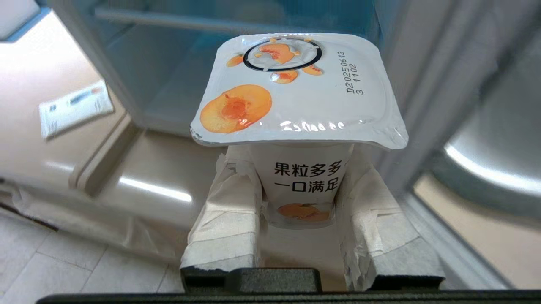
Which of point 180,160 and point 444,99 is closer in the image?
point 444,99

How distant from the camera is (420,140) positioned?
0.206 metres

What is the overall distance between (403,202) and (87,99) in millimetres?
574

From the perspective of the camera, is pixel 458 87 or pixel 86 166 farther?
pixel 86 166

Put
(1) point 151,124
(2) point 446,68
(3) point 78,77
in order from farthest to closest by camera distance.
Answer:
1. (3) point 78,77
2. (1) point 151,124
3. (2) point 446,68

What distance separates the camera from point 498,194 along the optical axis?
338mm

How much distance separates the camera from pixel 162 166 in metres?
0.431

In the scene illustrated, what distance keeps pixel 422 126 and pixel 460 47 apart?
0.062 meters

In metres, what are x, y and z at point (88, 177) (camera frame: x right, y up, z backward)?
(-0.273, -0.036, -0.405)

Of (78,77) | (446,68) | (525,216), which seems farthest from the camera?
(78,77)

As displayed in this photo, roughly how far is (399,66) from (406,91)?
19 mm

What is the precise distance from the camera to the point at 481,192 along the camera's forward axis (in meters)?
0.349

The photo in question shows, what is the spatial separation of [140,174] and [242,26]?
28.3 centimetres

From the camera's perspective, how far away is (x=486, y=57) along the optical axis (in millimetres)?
143

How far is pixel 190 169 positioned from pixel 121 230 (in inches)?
24.81

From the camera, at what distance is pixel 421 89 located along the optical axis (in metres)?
0.172

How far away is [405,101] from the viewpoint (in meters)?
0.186

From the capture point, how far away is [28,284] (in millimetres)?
1217

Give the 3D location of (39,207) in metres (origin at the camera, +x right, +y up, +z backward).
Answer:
(-0.839, -0.193, -0.979)

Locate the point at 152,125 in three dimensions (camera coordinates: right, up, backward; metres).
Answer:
(-0.194, 0.047, -0.443)

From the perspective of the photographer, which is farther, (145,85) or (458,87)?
(145,85)

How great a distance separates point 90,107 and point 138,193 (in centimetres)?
23.0

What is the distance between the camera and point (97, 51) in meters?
0.336
